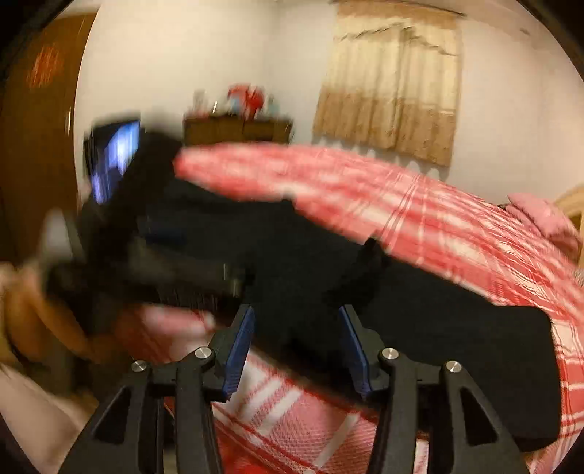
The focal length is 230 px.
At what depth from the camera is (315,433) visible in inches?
3.77

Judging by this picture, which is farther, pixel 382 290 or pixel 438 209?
pixel 438 209

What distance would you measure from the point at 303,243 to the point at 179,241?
0.138 metres

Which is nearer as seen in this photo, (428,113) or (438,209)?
(438,209)

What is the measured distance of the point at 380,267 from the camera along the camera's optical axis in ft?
0.681

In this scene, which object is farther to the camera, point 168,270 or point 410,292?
point 410,292

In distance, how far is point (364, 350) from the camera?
0.075 meters

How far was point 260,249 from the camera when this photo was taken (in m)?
0.221

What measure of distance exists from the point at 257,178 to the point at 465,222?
503 mm

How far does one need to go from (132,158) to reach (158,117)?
7.560 ft

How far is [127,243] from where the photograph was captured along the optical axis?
10.0 centimetres

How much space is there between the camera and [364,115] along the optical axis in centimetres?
194.3

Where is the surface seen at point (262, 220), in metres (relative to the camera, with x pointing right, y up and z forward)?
(-0.037, 0.037, 0.263)

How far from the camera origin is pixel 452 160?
1.661 meters

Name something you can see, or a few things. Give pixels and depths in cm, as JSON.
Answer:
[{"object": "black cloth", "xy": [420, 310], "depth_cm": 16.3}]

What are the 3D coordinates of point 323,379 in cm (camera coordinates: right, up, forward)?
(1.8, -8.1, 12.4)

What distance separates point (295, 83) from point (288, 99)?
244 millimetres

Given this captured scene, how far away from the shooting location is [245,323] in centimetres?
9.9
